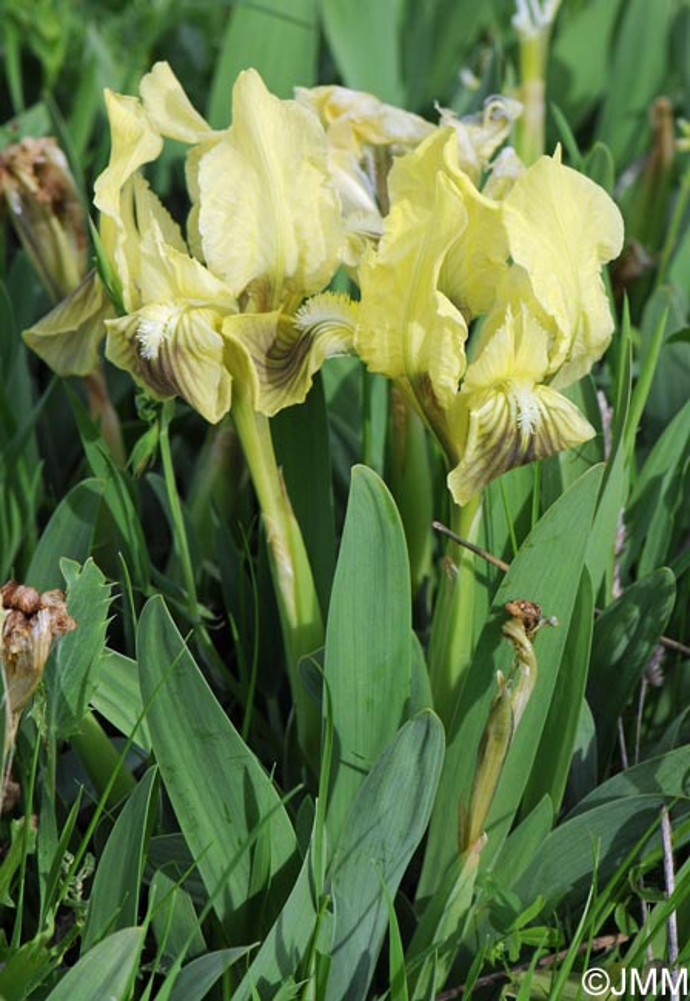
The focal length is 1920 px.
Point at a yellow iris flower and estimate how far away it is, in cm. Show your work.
Position in the image: (493, 284)
Edge pixels: (447, 130), (493, 478)
Span in pixels = sqrt((493 - 447)^2 + (478 - 130)^2) = 351 px
True span: about 6.0 cm
Distance = focal length * true span / span in pixels = 1920 * 6.0 / 351 = 32.8 cm
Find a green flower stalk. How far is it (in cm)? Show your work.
Position in the image: (231, 291)
Edge pixels: (164, 63), (311, 753)
Span in pixels = sqrt((311 - 164)^2 + (753 - 63)^2) = 705 px
True span: about 12.8 cm
Distance = focal length * true span / span in pixels = 1920 * 12.8 / 705 = 34.9 cm
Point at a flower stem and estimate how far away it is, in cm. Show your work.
Position in the image: (285, 562)
Edge pixels: (239, 390), (316, 756)
Span in pixels = sqrt((316 - 239)^2 + (756 - 390)^2) = 374 px
True span: about 7.1 cm
Distance = focal length * true span / span in pixels = 1920 * 7.1 / 374 = 36.4 cm
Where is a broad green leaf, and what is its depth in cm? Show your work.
Position in the image: (498, 655)
Edge pixels: (427, 895), (596, 467)
Span in pixels = sqrt((596 - 427)^2 + (895 - 467)^2) = 460 px
True span: about 8.1 cm
Distance = focal length * true span / span in pixels = 1920 * 8.1 / 460 = 33.8 cm
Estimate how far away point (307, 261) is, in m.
0.352
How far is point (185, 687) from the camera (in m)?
0.326
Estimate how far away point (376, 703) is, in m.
0.337
